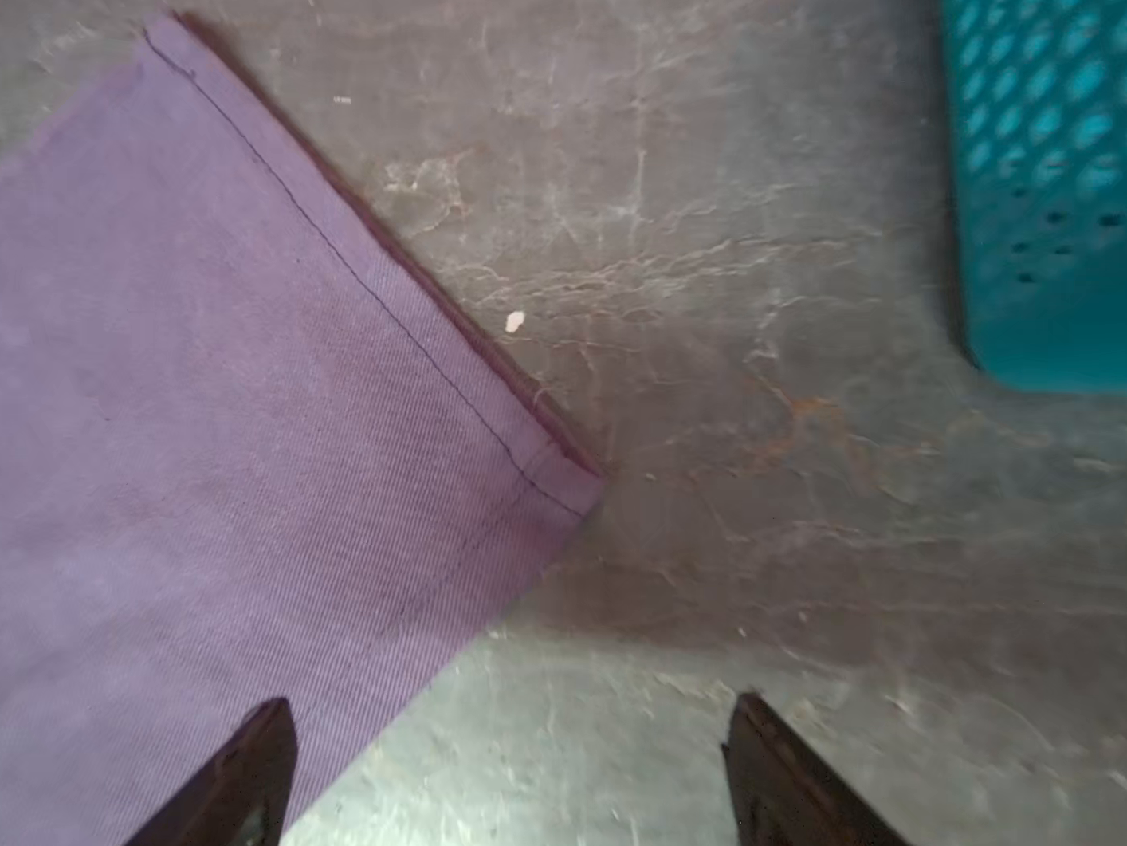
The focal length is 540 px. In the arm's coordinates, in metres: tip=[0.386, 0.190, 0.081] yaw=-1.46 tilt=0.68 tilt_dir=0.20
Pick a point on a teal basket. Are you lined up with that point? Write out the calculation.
Teal basket: pixel (1110, 76)
Spot straight below the gripper: (522, 661)
Gap right in the image ≈ 0.129 m
Gap up in the image ≈ 0.123 m
Image right, in the arm's axes = (cos(yaw), sin(yaw)) = (cos(-1.46), sin(-1.46)) = (0.111, -0.994)
Image up, in the arm's axes = (-sin(yaw), cos(yaw)) = (0.994, 0.111)
Move = gap right × image right + gap up × image up = 0.129 × (0.111, -0.994) + 0.123 × (0.994, 0.111) = (0.137, -0.115) m
New position = tip + move = (0.386, 0.190) + (0.137, -0.115) = (0.523, 0.075) m
Length of the move = √(0.137² + (-0.115)²) = 0.179 m
Lined up (within 0.02 m)? 0.179 ≥ 0.02, so no
